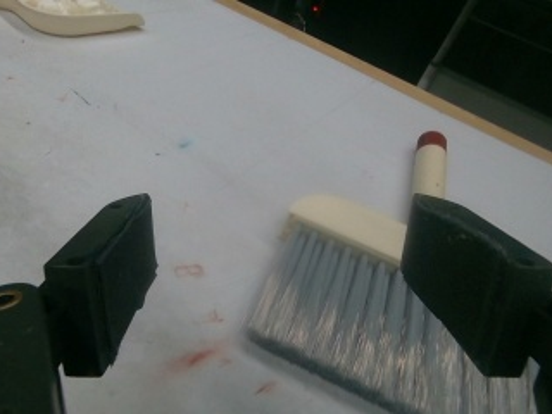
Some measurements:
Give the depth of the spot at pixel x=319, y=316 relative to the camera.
approx. 17.5 cm
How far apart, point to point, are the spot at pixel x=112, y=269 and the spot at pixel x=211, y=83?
approx. 28.5 cm
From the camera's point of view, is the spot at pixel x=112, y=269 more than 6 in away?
nope
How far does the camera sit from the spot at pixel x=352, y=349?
approx. 16.8 cm
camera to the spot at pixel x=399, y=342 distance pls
approx. 17.5 cm
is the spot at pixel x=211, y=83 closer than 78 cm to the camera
yep
